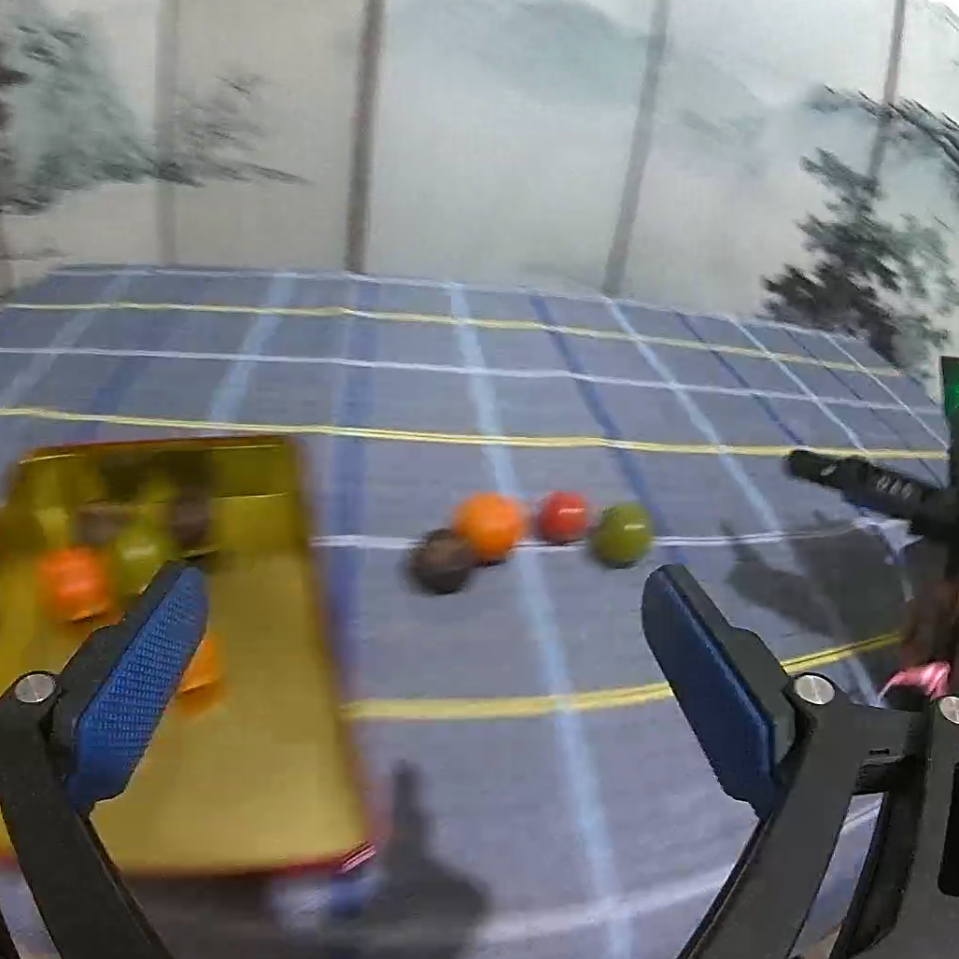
Someone wants to drag the green fruit near <620, 535> to the dark fruit near <443, 563>. Do they drag it right or left in the picture? Answer in JSON.

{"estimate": "left"}

Which way, left or right, should the dark fruit near <443, 563> be dragged across the image to reach the gold-lined red tin near <273, 717>? Answer in JSON.

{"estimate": "left"}

To reach the gold-lined red tin near <273, 717>, which way would the red fruit near <562, 516> need to slide across the image, right or left? Answer in JSON.

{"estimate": "left"}

Picture-wise, is the green fruit near <620, 535> up or down from the gold-lined red tin near <273, 717>? Answer in JSON.

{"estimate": "up"}

The red fruit near <562, 516> remains still. In the picture, must the gold-lined red tin near <273, 717> travel down or up to get to it? Answer in JSON.

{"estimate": "up"}

